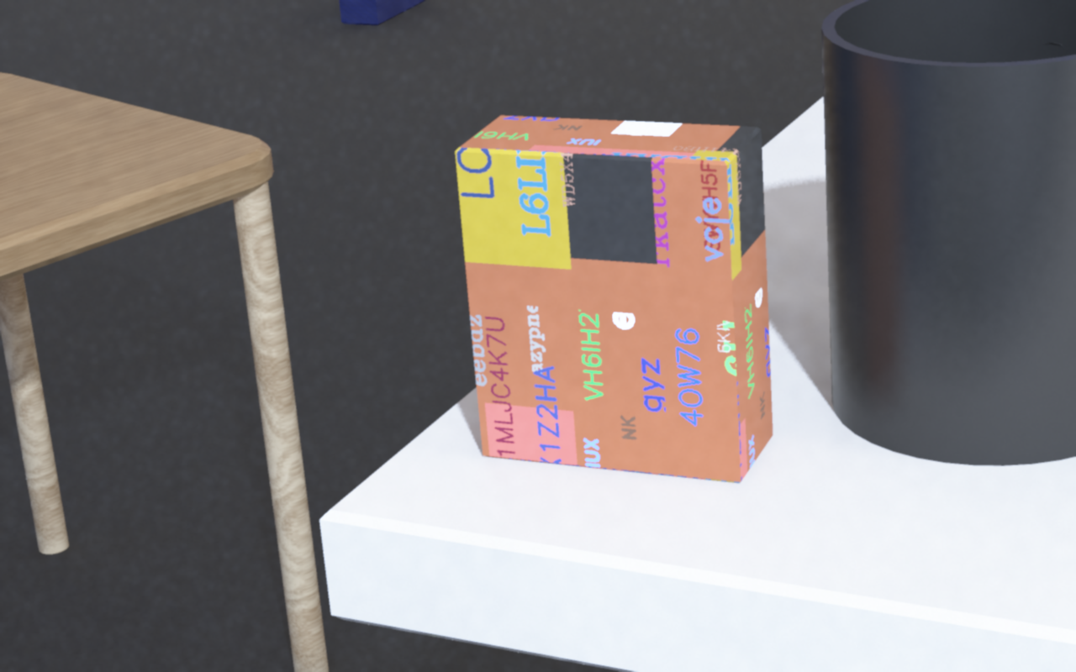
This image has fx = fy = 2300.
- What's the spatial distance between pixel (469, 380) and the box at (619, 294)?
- 1.93 m
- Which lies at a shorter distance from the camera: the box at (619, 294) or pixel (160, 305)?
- the box at (619, 294)
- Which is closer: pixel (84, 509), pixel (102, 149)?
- pixel (102, 149)
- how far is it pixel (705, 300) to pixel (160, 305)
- 2.27 m
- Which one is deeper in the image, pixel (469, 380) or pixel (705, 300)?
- pixel (469, 380)
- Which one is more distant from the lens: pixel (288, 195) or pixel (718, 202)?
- pixel (288, 195)
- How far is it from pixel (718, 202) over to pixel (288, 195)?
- 2.61 m
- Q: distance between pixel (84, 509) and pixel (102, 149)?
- 0.58 m
